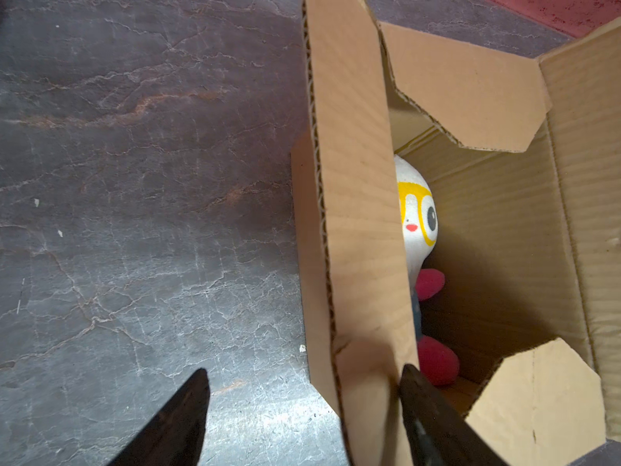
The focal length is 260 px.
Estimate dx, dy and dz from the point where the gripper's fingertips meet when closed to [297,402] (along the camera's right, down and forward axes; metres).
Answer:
(-0.010, 0.107, 0.167)

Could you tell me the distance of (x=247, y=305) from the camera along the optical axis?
256mm

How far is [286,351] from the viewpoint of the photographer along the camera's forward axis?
263 millimetres

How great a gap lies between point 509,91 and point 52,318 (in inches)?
14.07

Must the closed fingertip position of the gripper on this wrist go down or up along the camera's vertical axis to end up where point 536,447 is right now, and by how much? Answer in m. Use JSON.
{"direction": "down", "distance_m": 0.052}

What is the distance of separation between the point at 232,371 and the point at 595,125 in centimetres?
31.8

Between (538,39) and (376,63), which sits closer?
(376,63)

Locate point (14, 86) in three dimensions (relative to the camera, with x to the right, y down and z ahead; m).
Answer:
(-0.248, -0.115, 0.212)

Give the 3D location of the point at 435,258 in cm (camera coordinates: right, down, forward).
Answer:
(12.0, 2.3, 25.7)

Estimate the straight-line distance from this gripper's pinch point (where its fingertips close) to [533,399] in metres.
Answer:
0.128

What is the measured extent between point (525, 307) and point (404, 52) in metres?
0.182

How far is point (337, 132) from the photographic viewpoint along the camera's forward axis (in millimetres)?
96

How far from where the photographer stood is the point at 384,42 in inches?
5.13

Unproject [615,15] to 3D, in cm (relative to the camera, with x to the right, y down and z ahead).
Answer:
(59.3, -39.5, 52.2)

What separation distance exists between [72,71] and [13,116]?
0.191 feet

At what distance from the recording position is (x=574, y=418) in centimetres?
15.1

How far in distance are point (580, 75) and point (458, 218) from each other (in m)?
0.115

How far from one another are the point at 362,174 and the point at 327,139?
0.81 inches

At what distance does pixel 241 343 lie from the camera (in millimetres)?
250

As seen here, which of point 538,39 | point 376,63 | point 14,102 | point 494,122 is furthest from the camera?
point 538,39

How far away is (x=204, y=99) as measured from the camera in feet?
0.871

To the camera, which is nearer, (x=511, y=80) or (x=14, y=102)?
(x=511, y=80)

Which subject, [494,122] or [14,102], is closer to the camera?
[494,122]

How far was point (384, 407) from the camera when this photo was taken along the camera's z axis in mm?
93

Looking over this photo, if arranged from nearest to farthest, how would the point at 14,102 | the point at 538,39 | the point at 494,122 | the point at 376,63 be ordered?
the point at 376,63 → the point at 494,122 → the point at 14,102 → the point at 538,39

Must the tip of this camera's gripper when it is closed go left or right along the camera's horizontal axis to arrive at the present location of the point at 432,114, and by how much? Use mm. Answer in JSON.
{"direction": "right", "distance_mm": 64}

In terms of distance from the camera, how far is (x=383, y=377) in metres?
0.095
